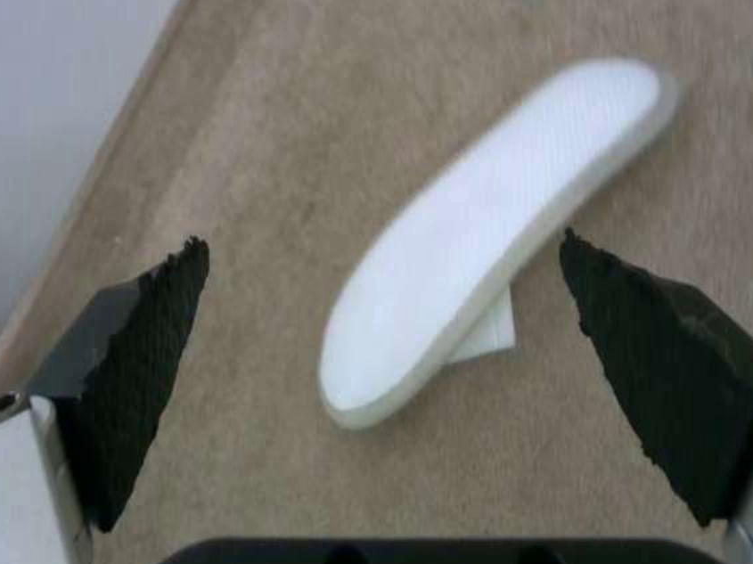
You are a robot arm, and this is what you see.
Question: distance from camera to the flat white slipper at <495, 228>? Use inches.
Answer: 9.9

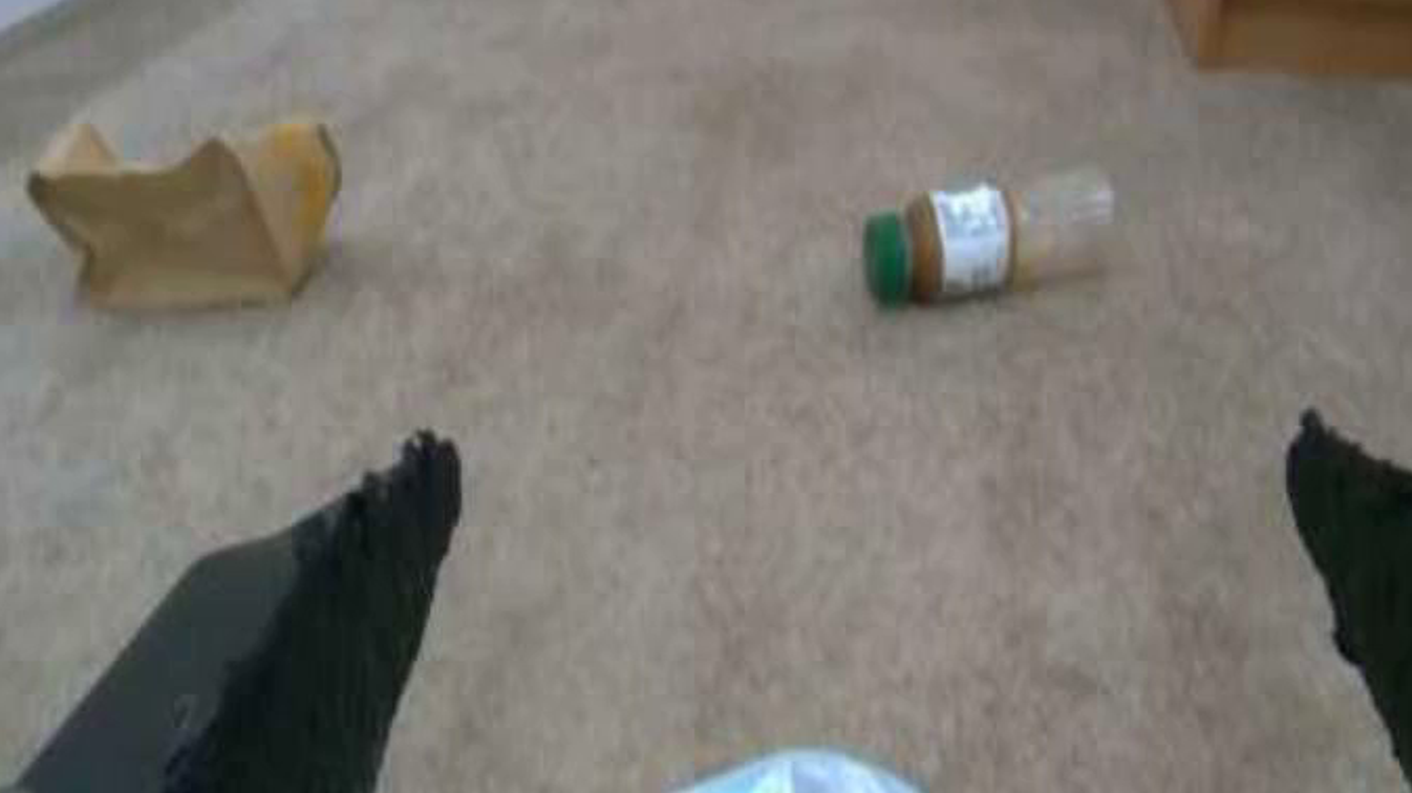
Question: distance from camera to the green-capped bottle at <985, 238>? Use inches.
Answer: 25.3

